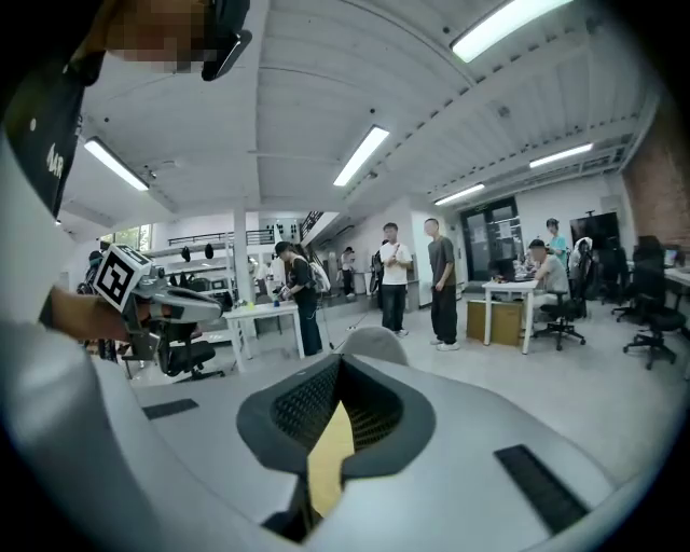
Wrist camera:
Could you figure out which of pixel (233,320) and pixel (211,185) is farther away? Tell me briefly.

When pixel (233,320) and pixel (211,185) are compared by camera distance, the farther is pixel (211,185).

How do pixel (285,354) and pixel (334,225) compare, which is closer to the camera? Tell me briefly.

Of pixel (285,354) and pixel (334,225), the shallower in depth is pixel (285,354).

Depth of pixel (217,214) from the viewer? I need it in m. Tell me briefly.

Measured from the camera, pixel (217,214) is 2.71 m away.

i need the depth for pixel (270,155)
I need it in m. Tell me briefly.

From the viewpoint of this photo, pixel (270,155) is 1.79 m away.

How far is pixel (211,185) to pixel (217,214)? I need it in m. Tell me briefly.

The distance separating pixel (211,185) and pixel (217,214) is roughly 0.69 m.

Camera distance of pixel (352,330)? I need it in m. Tell me briefly.

Pixel (352,330) appears at a camera distance of 2.91 m.

